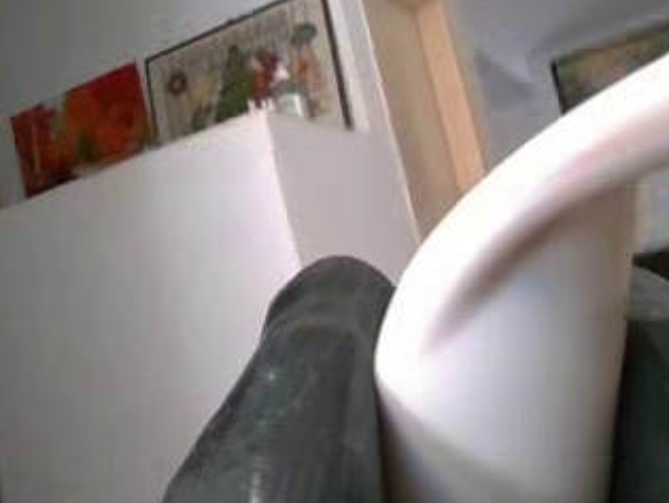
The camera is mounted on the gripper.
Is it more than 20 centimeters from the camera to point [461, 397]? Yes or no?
No.
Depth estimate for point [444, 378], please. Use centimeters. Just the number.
6.5
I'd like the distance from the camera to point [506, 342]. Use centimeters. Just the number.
6.3
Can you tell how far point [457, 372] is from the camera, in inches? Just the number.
2.5
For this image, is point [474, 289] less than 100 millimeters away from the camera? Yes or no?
Yes.
